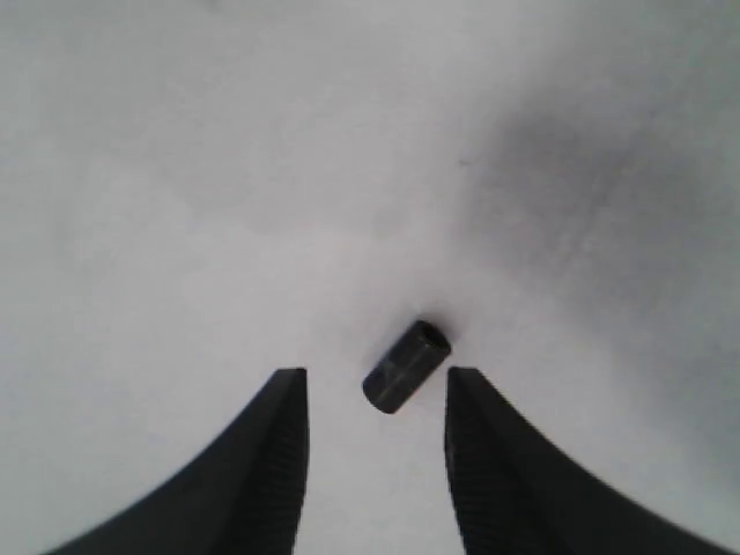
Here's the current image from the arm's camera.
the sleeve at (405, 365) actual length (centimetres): 3.9
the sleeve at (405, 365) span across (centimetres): 1.8
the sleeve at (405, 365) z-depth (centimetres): 21.4
